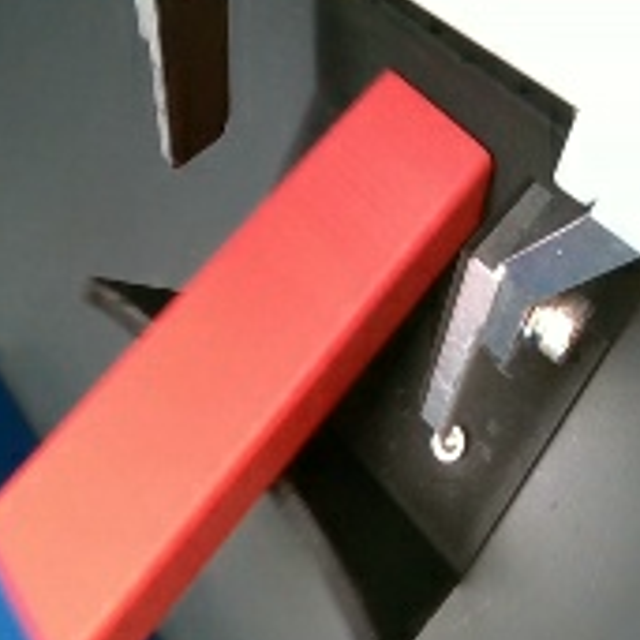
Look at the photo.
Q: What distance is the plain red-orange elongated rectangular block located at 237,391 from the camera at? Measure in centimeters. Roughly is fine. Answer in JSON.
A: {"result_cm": 15}
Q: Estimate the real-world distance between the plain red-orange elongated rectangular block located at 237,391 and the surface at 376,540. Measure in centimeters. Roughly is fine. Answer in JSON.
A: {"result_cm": 6}
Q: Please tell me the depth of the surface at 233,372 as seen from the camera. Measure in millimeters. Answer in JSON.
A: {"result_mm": 147}
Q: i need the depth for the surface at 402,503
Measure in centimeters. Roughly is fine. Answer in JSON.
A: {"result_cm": 20}
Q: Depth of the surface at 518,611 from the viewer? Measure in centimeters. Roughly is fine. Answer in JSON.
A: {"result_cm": 19}
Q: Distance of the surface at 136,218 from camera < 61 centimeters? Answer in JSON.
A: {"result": true}
